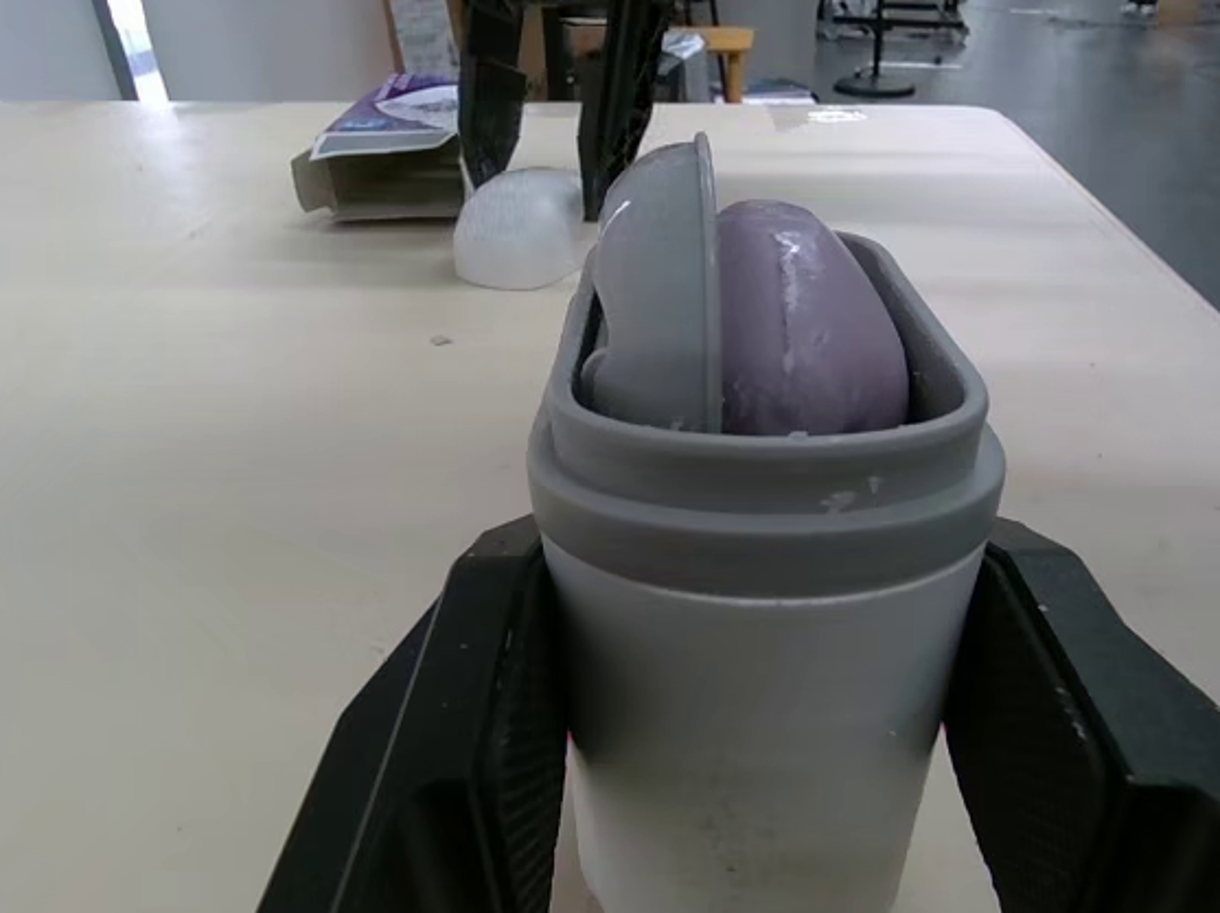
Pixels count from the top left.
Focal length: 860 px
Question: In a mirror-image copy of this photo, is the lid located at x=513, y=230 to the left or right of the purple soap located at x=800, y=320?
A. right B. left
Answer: A

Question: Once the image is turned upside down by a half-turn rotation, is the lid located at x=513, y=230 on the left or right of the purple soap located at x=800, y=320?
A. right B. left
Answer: A

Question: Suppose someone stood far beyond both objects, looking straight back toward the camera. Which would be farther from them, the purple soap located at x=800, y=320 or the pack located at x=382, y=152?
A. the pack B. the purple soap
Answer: B

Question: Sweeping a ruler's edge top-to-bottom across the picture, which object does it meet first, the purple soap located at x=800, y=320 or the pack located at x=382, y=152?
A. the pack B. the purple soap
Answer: A

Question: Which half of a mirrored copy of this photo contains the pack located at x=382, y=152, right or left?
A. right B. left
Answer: A

